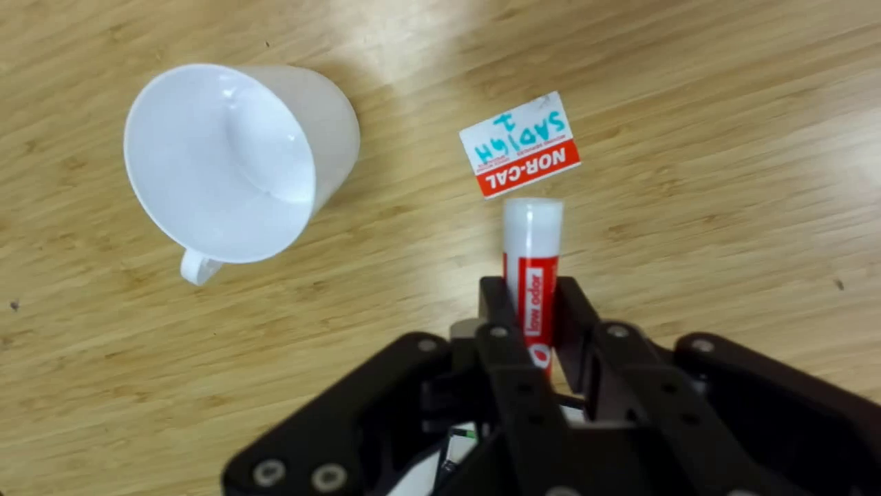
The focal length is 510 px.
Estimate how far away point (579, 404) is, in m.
0.298
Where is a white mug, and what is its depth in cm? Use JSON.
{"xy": [243, 140], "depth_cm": 26.0}
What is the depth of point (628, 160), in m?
0.253
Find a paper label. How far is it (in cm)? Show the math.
Position in the image: (518, 145)
Opposite edges: (471, 166), (569, 127)
Apparent span = √((569 − 471)² + (166 − 127)²) = 105 px
Real span ≈ 5.2 cm
Distance = focal length × real span ÷ apparent span = 510 × 5.2 ÷ 105 = 25.3 cm
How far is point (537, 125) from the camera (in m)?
0.251
